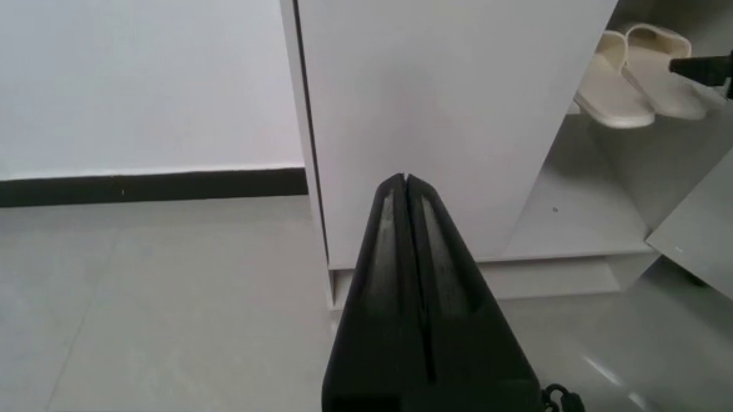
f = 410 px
**Question:** What distance is the spot at x=325, y=322 from the camera at?
(A) 368 millimeters
(B) 232 millimeters
(C) 585 millimeters
**Answer:** (C)

**Question:** Depth reading at the spot at x=556, y=321?
(A) 1116 millimeters
(B) 599 millimeters
**Answer:** (B)

**Question:** Can you tell how far the spot at x=287, y=3 is from the camera?
(A) 86 millimeters
(B) 251 millimeters
(C) 429 millimeters
(D) 147 millimeters
**Answer:** (B)

**Question:** How far from the spot at x=170, y=185 is the spot at x=325, y=322?
(A) 341 millimeters
(B) 588 millimeters
(C) 197 millimeters
**Answer:** (A)

**Question:** Tell me the distance from the camera to the spot at x=535, y=15.
(A) 150 millimeters
(B) 270 millimeters
**Answer:** (B)

**Question:** Checking: how far is the spot at x=170, y=185 from my camera right now?
(A) 1219 millimeters
(B) 198 millimeters
(C) 665 millimeters
(D) 363 millimeters
**Answer:** (C)

